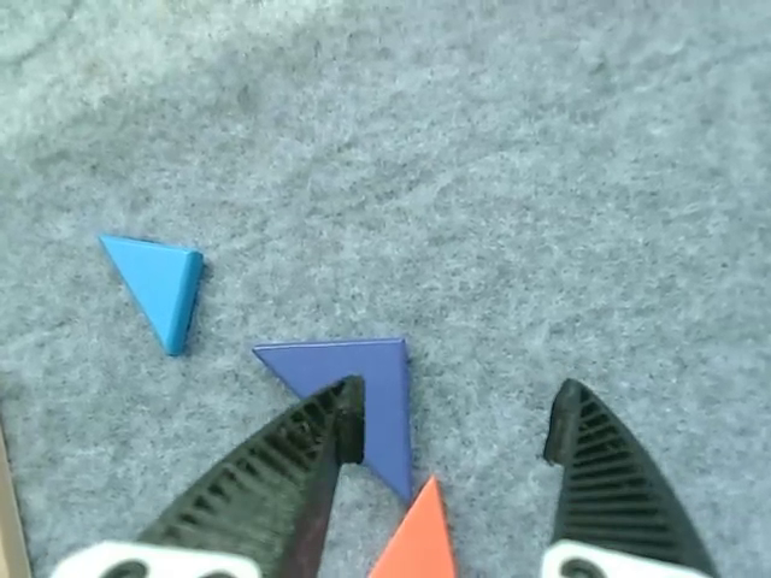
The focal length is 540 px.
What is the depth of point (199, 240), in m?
0.183
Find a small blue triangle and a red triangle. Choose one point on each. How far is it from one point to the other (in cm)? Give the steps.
Small blue triangle: at (162, 276), depth ≈ 17.3 cm
Red triangle: at (418, 553), depth ≈ 15.2 cm
Gap in the image plane ≈ 11.2 cm
Depth gap = 17.3 - 15.2 = 2.1 cm
Distance = √(gap in the image plane² + depth gap²) = √(11.2² + 2.1²) = 11.4 cm
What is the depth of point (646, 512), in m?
0.086
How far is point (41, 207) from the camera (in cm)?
19.2
